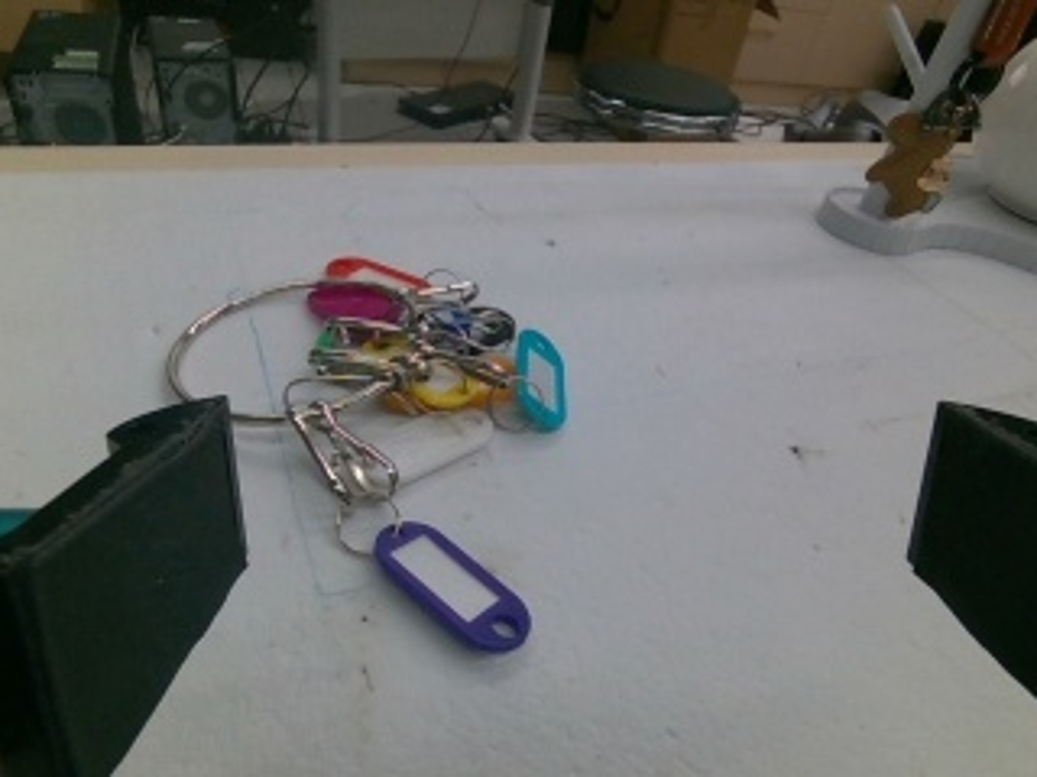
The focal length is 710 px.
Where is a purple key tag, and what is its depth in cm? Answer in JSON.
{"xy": [445, 581], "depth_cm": 18.5}
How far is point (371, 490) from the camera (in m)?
0.201
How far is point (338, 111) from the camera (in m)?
1.741
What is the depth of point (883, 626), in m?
0.198
